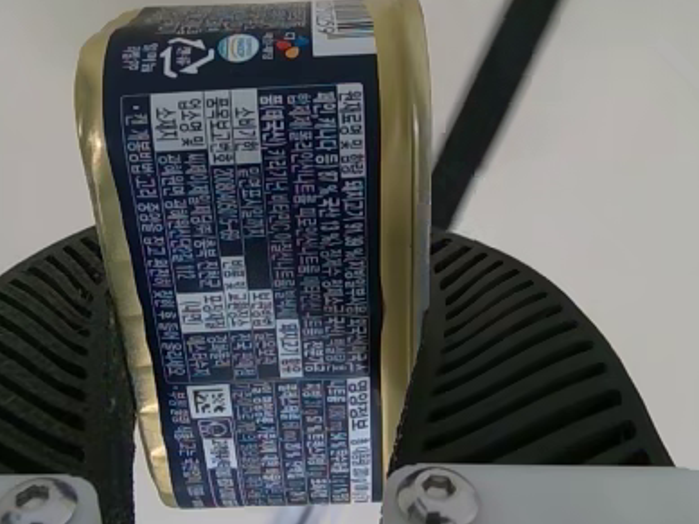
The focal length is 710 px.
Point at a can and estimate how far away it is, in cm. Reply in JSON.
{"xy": [256, 135], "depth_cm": 9.1}
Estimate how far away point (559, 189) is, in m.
0.271
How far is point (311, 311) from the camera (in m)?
0.102
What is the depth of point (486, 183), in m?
0.262
